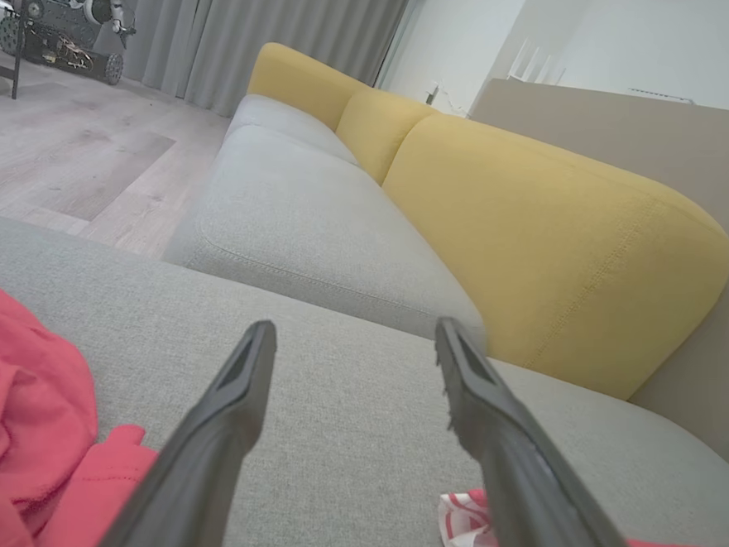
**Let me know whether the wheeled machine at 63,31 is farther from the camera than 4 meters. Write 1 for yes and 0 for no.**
0

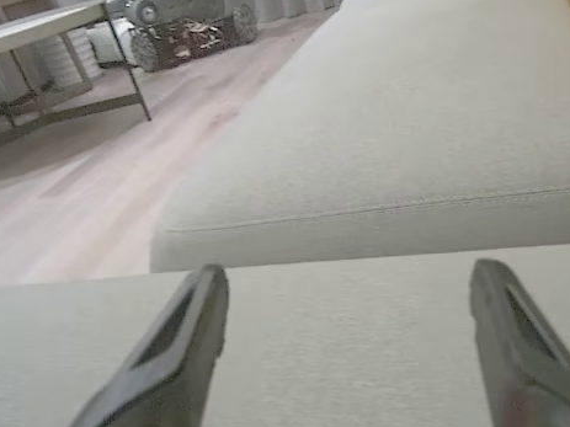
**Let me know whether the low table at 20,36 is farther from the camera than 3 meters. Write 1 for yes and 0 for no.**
0

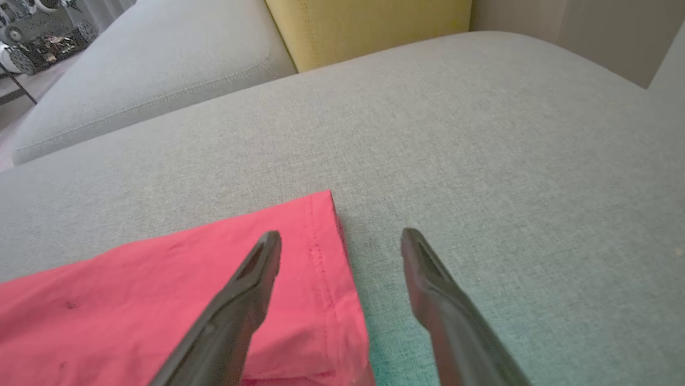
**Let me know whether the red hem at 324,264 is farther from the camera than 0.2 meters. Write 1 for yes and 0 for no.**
0

